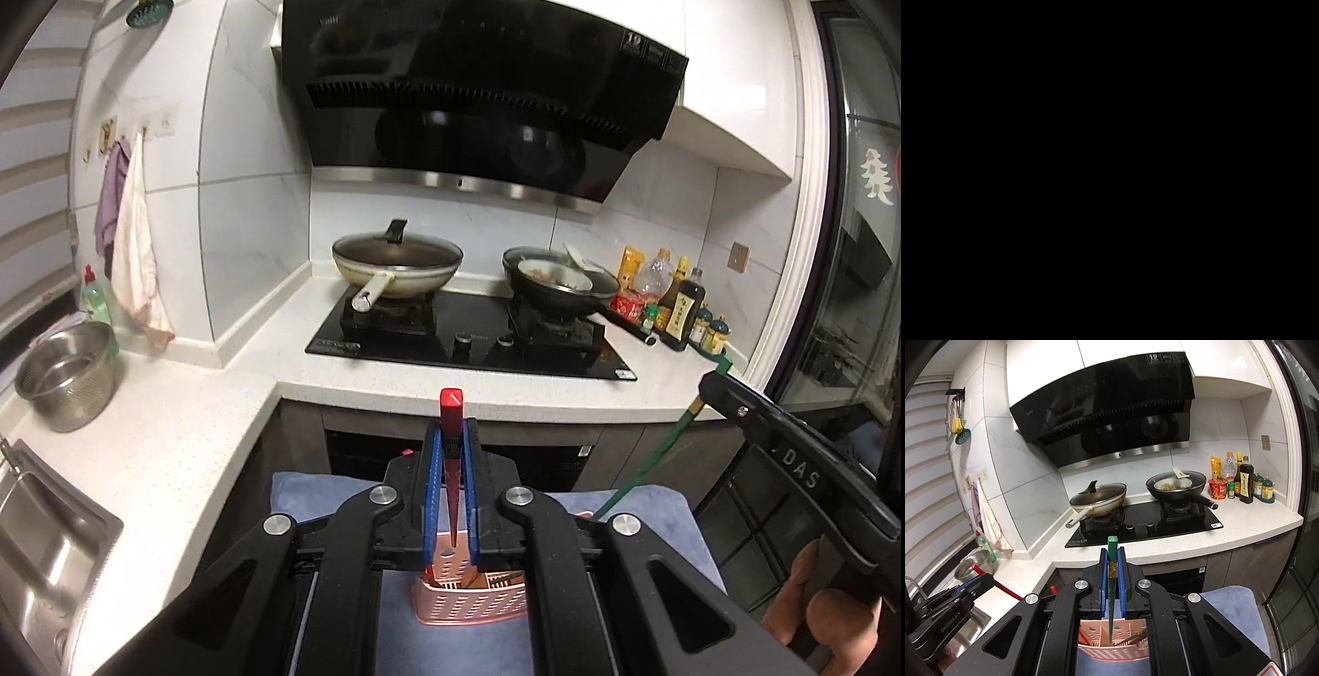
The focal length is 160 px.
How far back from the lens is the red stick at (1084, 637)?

0.287 m

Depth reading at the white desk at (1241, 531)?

0.514 m

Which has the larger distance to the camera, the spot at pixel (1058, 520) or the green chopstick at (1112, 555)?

the spot at pixel (1058, 520)

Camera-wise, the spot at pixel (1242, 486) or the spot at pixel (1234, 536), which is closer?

the spot at pixel (1234, 536)

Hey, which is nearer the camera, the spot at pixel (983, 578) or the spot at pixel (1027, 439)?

the spot at pixel (983, 578)

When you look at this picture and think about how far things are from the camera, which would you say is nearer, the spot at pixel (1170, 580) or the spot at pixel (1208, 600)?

the spot at pixel (1208, 600)

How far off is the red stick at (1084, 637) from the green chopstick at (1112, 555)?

0.319 m

